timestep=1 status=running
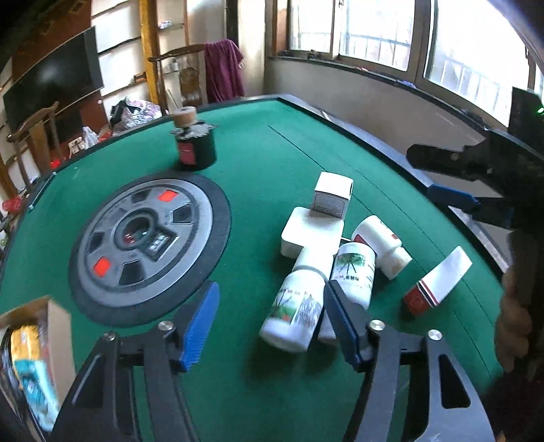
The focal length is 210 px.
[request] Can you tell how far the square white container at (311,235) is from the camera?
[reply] ~17.7 centimeters
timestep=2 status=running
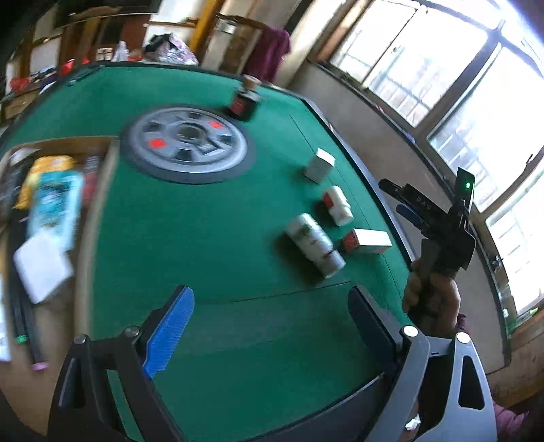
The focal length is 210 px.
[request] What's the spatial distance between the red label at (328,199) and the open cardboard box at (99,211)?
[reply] ~30.8 centimeters
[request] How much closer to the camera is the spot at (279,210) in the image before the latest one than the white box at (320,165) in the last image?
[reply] 10.6 centimeters
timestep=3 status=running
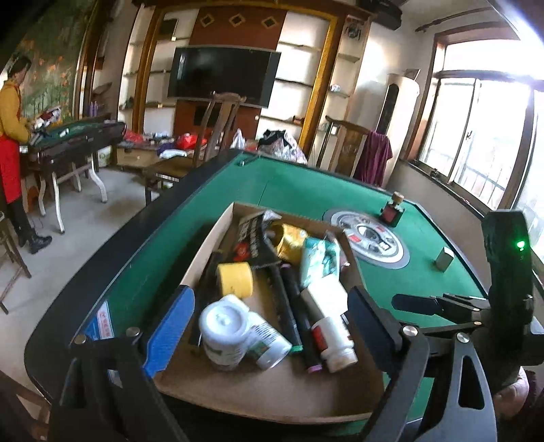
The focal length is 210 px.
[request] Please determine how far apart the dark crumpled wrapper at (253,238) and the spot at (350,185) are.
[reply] ~61.2 centimeters
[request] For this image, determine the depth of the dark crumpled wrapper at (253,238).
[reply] ~26.5 centimeters
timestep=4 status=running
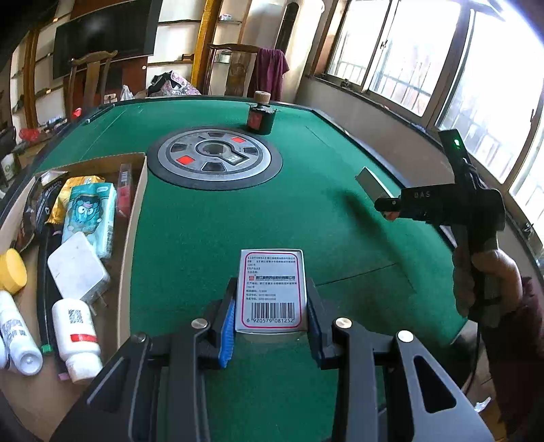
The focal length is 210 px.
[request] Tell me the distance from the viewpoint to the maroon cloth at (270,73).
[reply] ~101.5 centimeters
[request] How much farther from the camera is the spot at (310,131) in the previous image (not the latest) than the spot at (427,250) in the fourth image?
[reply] 182.1 centimeters
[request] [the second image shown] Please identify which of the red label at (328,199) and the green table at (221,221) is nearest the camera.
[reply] The green table
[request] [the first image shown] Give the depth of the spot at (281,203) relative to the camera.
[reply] ~23.9 centimeters
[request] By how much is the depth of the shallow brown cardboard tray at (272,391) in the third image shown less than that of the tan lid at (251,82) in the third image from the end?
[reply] 17.9 centimeters
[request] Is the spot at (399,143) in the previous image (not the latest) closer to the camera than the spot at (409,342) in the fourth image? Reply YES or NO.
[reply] NO
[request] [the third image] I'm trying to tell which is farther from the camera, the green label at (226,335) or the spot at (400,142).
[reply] The spot at (400,142)
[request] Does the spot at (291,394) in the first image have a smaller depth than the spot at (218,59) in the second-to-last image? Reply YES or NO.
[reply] YES
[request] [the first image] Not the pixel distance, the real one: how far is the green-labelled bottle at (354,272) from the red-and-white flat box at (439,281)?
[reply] ~8.8 centimeters
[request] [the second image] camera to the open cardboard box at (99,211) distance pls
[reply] ~15.7 centimeters
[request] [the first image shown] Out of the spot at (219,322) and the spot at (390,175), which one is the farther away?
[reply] The spot at (390,175)
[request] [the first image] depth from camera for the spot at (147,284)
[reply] ~16.4 centimeters
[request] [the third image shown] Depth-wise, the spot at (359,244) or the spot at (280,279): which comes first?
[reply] The spot at (280,279)
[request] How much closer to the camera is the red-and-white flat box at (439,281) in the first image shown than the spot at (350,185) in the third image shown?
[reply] 61.6 centimeters
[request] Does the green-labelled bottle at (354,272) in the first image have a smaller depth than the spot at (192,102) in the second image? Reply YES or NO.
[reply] YES
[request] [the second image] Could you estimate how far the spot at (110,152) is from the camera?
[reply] ~16.7 centimeters
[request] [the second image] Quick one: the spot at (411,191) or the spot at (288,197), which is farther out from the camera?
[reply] The spot at (288,197)
